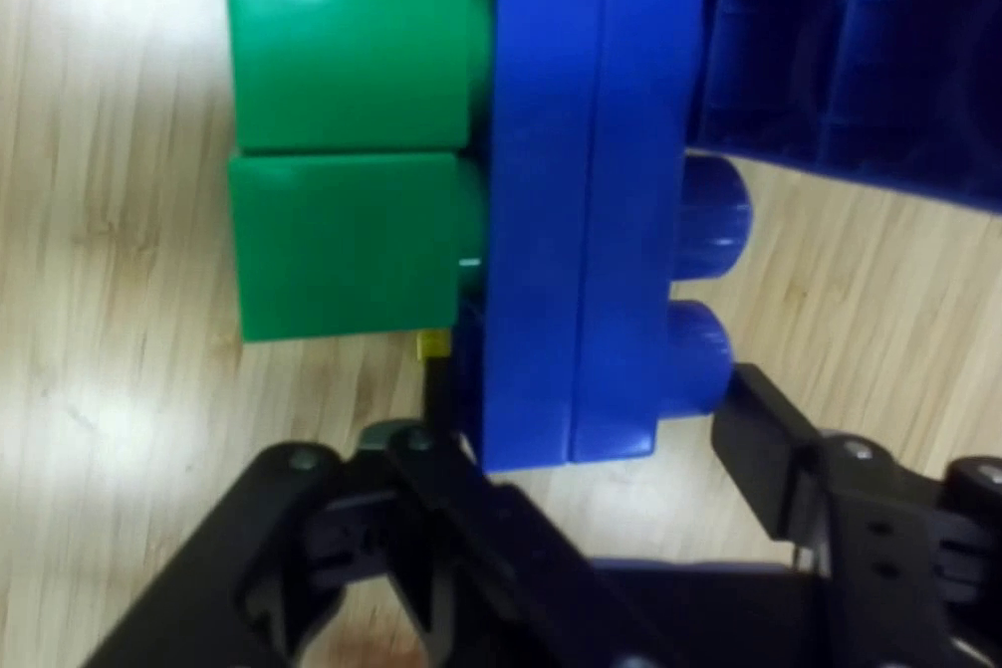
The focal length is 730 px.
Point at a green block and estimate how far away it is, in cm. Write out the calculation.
Location: (349, 223)
Edges: (353, 155), (356, 331)
Size in pixels = sqrt((356 - 353)^2 + (331 - 155)^2) = 176 px
Actual size: about 3.0 cm
Distance from the camera = focal length * actual size / size in pixels = 730 * 3.0 / 176 = 12.4 cm
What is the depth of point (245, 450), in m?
0.19
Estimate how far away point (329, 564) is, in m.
0.11
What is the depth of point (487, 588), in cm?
8.6
